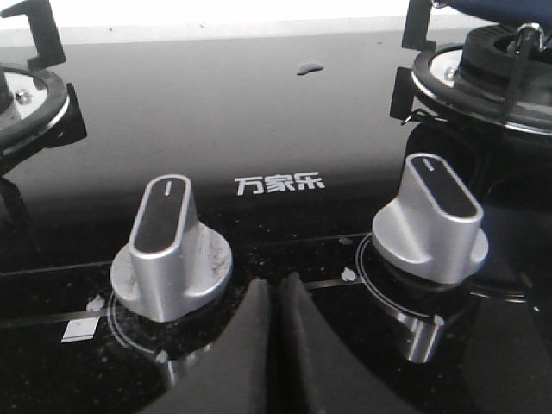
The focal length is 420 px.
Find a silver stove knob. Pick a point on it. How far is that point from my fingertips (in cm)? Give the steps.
Where the fingertips would meet: at (274, 310), depth ≈ 11.6 cm
Silver stove knob: at (173, 266), depth ≈ 13.0 cm
Ahead = object depth − fingertip depth = 13.0 − 11.6 = 1.4 cm
Right of the fingertips ≈ -3.1 cm
Down from the fingertips ≈ -0.9 cm
Straight-line distance = √(ahead² + right² + down²) = √(1.4² + (-3.1)² + (-0.9)²) = 3.5 cm
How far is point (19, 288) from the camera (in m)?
0.172
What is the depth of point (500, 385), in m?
0.138
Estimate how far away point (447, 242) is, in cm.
14.5
